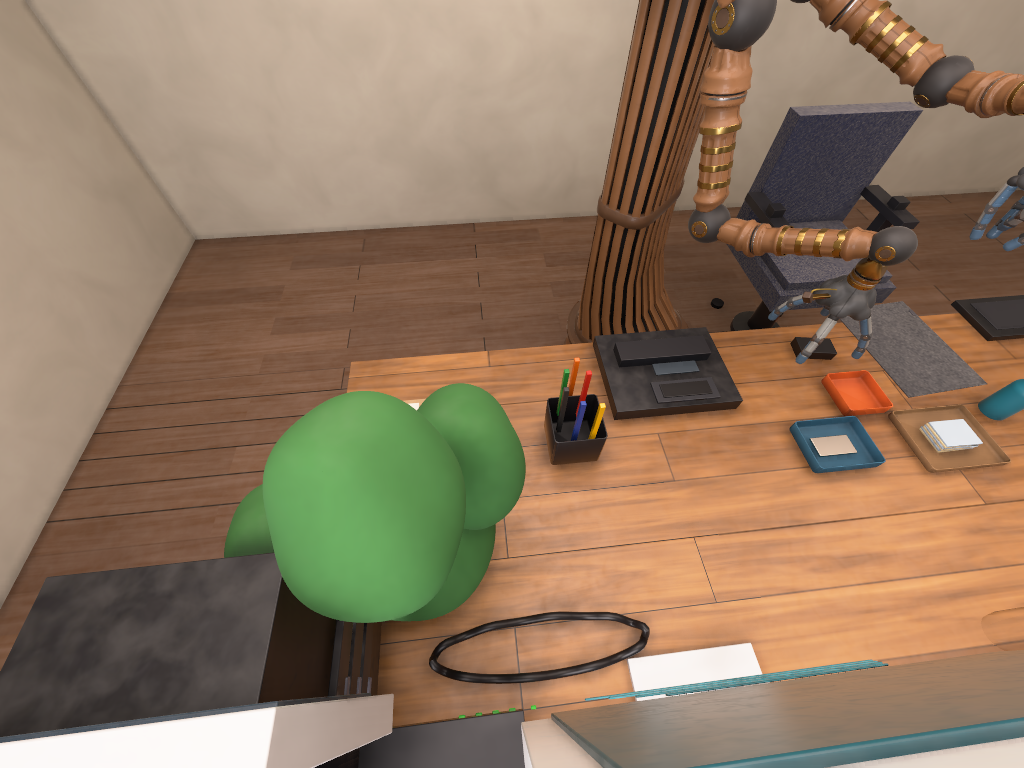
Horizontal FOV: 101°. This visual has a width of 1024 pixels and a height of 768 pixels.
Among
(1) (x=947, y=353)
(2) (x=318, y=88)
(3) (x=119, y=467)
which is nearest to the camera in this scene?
(1) (x=947, y=353)

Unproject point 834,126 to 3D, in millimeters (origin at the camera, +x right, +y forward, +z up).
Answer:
(1251, 1628, 999)

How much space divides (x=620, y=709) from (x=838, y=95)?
351.1 cm

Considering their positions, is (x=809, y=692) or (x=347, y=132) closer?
(x=809, y=692)

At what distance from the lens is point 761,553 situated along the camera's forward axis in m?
0.978

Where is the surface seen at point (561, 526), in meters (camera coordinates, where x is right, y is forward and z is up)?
(0.119, 1.012, -0.344)

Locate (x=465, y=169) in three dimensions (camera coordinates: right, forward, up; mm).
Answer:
(-297, 2680, 1369)

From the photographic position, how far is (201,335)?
2.369 metres

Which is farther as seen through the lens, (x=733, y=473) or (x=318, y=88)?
(x=318, y=88)

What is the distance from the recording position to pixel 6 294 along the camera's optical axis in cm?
168.8

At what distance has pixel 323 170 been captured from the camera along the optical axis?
2590 mm

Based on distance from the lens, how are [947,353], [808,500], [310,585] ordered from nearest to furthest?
1. [310,585]
2. [808,500]
3. [947,353]

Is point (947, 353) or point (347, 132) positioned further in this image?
point (347, 132)

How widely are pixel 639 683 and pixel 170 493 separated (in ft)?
6.634

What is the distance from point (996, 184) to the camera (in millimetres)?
3209

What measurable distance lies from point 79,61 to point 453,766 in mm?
3281

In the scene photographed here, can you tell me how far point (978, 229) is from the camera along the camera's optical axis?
0.988m

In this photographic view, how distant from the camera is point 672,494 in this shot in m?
1.059

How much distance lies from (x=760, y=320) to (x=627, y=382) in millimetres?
1439

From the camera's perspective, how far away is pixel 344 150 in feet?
8.233

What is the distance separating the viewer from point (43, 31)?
6.342 ft

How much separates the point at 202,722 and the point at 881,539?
4.292 feet

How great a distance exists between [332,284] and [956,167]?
14.681ft
